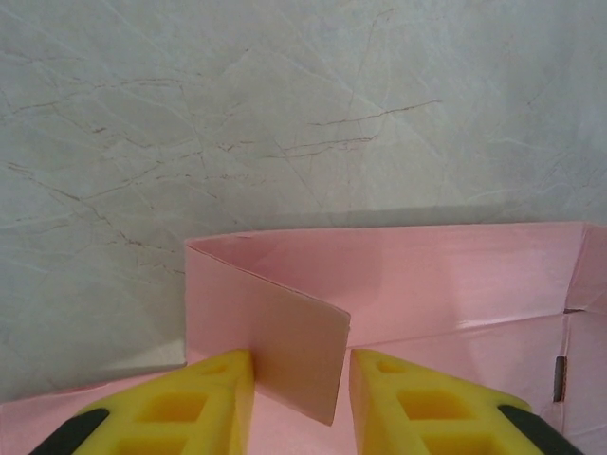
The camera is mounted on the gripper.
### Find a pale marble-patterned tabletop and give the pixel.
285,114

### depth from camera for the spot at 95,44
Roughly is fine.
0.09 metres.

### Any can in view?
Nope.

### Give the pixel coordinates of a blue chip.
No blue chip in view.

